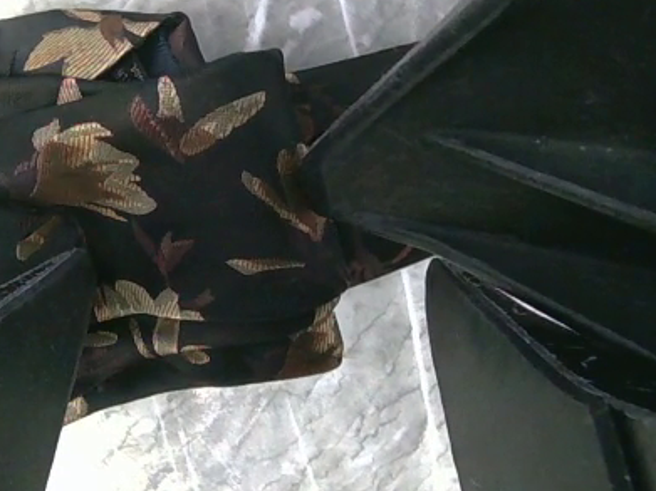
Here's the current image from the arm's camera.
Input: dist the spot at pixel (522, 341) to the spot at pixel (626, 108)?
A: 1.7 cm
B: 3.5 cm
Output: B
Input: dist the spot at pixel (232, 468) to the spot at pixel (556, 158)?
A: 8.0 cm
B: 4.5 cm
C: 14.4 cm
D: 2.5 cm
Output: C
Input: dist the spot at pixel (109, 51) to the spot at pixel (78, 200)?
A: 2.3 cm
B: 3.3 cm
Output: B
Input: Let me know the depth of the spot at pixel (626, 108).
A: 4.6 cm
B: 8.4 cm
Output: B
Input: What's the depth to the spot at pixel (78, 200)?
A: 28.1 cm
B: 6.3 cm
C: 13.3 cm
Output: C
